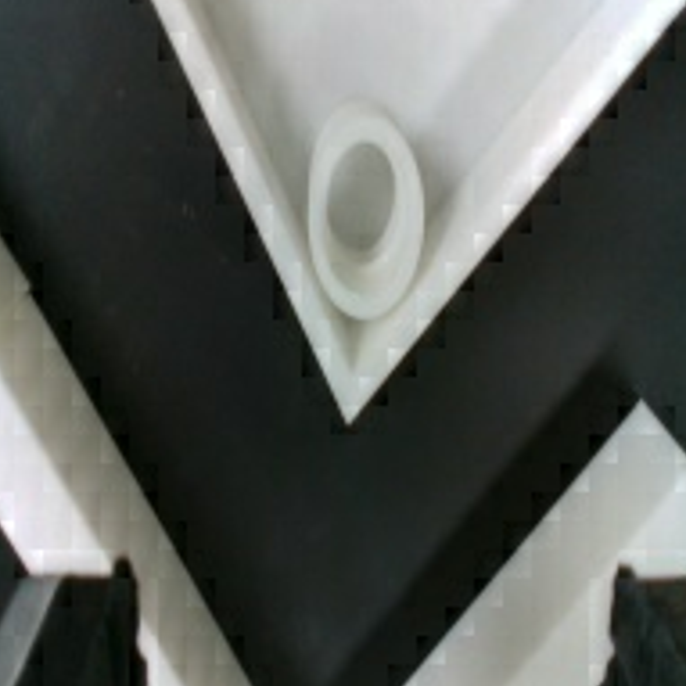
(1) Give a pixel on the round socket, and its distance along the optical axis in centimeters.
Solution: 368,213, 18 cm
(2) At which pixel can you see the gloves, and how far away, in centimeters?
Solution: I don't see the gloves anywhere in the frame.
